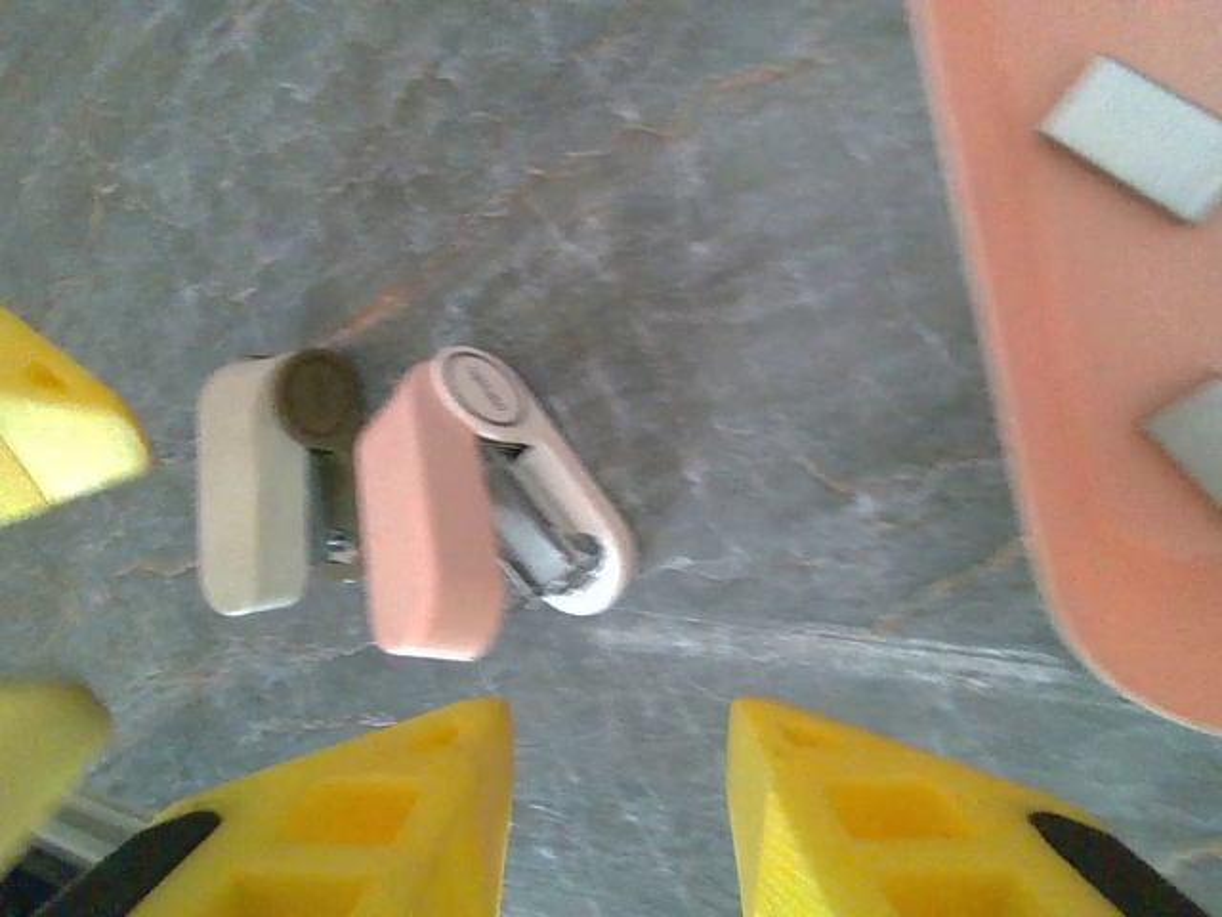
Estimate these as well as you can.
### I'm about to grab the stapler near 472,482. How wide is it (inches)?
The stapler near 472,482: about 2.0 inches.

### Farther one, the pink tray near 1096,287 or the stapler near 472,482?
The stapler, I'd say.

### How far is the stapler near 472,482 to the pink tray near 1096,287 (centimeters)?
roughly 11.3 centimeters

